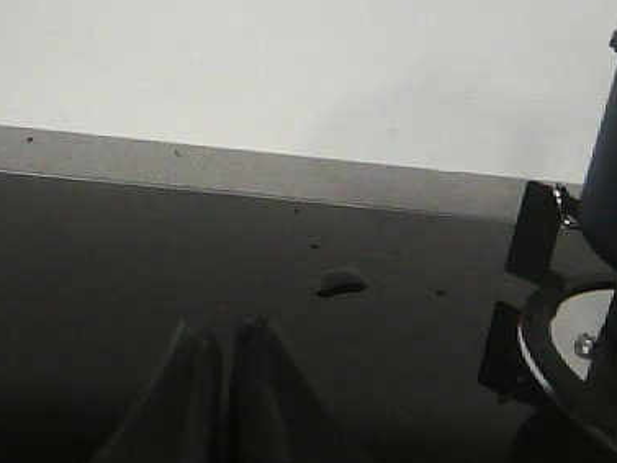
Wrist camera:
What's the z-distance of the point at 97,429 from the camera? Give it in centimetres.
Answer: 29.4
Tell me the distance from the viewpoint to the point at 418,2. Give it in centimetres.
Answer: 55.0
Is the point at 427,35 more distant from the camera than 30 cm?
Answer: yes
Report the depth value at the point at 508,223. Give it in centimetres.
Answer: 52.4
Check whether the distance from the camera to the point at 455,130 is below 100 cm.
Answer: yes
